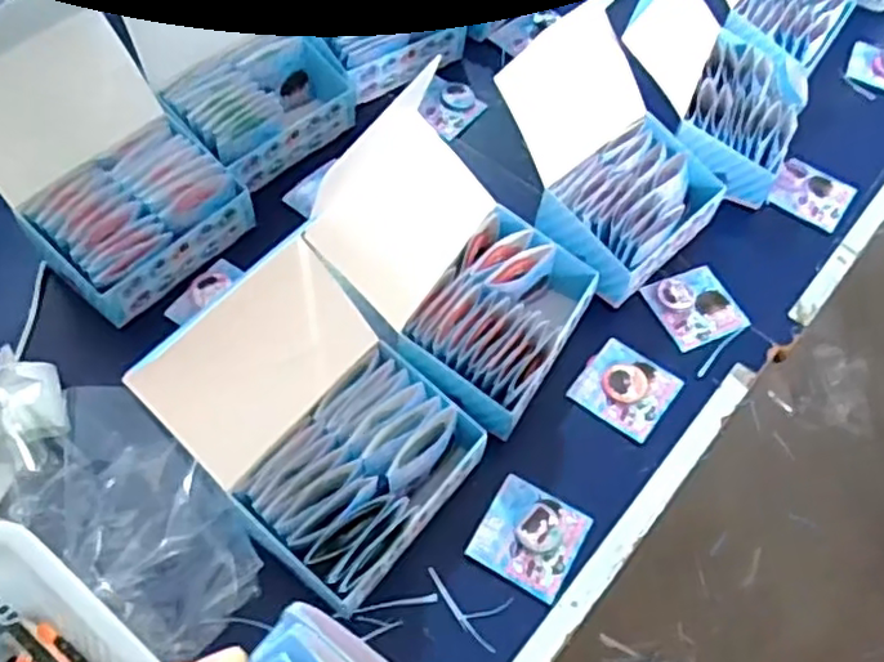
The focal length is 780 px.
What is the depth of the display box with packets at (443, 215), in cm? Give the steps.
Edges: (360, 137), (544, 380)
Actual span ≈ 22.7 cm
Apparent span = √((544 - 360)² + (380 - 137)²) = 305 px
Distance = focal length × actual span / apparent span = 780 × 22.7 / 305 = 58.1 cm
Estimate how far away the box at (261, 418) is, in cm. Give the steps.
Edges: (208, 305), (417, 538)
Actual span ≈ 20.4 cm
Apparent span = √((417 - 208)² + (538 - 305)²) = 313 px
Distance = focal length × actual span / apparent span = 780 × 20.4 / 313 = 50.8 cm
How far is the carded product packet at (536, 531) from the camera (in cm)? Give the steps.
Edges: (485, 514), (573, 563)
Actual span ≈ 7.0 cm
Apparent span = √((573 - 485)² + (563 - 514)²) = 101 px
Distance = focal length × actual span / apparent span = 780 × 7.0 / 101 = 54.1 cm
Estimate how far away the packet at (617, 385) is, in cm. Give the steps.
Edges: (587, 363), (663, 414)
Actual span ≈ 7.2 cm
Apparent span = √((663 - 587)² + (414 - 363)²) = 92 px
Distance = focal length × actual span / apparent span = 780 × 7.2 / 92 = 61.0 cm
